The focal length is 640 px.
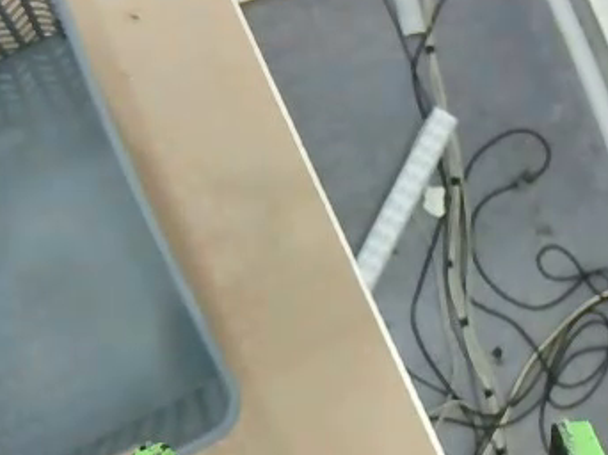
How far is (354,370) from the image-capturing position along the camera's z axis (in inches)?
17.98

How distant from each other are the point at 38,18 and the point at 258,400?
1.016 feet

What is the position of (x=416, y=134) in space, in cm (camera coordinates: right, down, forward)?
(24.8, -21.1, 142.0)

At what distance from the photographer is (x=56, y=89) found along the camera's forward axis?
43.8 centimetres

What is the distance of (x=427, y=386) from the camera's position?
1.390m

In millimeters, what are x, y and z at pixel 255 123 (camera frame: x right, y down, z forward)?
(-36, -75, 459)

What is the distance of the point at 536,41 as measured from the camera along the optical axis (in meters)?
1.483

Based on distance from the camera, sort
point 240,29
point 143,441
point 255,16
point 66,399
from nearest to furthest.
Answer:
point 143,441, point 66,399, point 240,29, point 255,16

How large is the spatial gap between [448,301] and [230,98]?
3.468ft

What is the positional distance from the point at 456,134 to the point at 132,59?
1096 millimetres

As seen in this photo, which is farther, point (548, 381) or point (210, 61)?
point (548, 381)

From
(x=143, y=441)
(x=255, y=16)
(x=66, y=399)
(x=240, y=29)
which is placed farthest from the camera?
(x=255, y=16)

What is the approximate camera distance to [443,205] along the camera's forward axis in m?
1.423

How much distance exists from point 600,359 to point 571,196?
415mm

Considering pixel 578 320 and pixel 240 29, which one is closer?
pixel 240 29

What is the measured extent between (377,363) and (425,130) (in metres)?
1.009

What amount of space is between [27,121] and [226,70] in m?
0.148

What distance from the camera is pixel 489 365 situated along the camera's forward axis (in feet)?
4.636

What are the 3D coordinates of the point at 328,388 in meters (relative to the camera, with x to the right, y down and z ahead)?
(0.016, 0.115, 0.454)

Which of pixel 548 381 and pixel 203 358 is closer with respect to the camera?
pixel 203 358

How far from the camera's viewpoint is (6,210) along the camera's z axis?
1.404 ft

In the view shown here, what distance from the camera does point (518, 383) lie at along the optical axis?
1.418 metres

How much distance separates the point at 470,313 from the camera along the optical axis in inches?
55.76
